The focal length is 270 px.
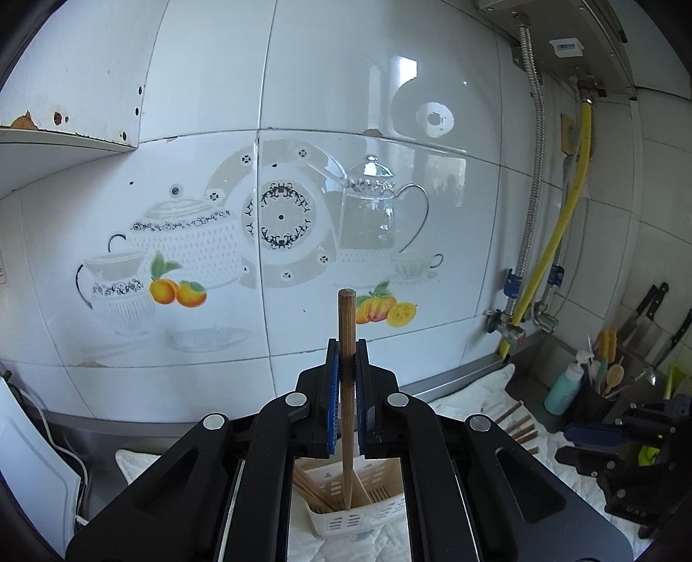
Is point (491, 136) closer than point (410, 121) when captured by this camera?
No

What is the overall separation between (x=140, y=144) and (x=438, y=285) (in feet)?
1.304

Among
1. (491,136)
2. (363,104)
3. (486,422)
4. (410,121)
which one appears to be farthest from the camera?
(491,136)

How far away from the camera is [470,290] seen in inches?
15.27

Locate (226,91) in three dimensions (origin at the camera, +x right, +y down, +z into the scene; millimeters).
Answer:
(-114, -176, 184)

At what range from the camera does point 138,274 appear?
212 mm

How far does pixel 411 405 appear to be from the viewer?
0.077 metres

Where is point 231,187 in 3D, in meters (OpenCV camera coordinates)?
(-0.110, -0.086, 0.223)

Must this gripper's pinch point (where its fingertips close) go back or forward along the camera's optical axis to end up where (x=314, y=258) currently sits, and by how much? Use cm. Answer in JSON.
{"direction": "forward", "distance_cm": 14.9}

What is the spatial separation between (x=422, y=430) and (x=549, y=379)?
0.709 meters

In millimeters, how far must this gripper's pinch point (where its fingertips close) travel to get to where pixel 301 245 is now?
162

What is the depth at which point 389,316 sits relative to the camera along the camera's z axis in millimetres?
346

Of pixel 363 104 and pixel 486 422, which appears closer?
pixel 486 422

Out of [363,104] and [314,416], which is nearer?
[314,416]

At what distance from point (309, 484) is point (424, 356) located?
265mm

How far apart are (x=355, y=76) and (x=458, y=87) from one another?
0.147 metres

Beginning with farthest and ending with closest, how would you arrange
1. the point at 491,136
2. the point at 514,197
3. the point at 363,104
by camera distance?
1. the point at 514,197
2. the point at 491,136
3. the point at 363,104

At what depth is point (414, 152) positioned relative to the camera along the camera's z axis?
0.274m

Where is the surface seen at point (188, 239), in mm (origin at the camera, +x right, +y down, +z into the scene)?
(-155, -39, 223)

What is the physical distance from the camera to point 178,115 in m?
0.175

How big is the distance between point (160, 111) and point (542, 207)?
59.1 cm

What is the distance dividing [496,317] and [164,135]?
21.39 inches

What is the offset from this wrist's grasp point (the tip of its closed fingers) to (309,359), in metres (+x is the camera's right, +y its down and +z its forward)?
(-0.050, 0.066, 0.195)

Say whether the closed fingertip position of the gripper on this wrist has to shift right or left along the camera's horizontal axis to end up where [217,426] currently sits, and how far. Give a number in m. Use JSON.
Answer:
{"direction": "left", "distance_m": 0.040}

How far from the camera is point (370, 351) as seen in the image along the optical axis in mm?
356

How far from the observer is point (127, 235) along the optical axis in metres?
0.195

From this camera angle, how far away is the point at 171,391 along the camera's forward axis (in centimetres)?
27.0
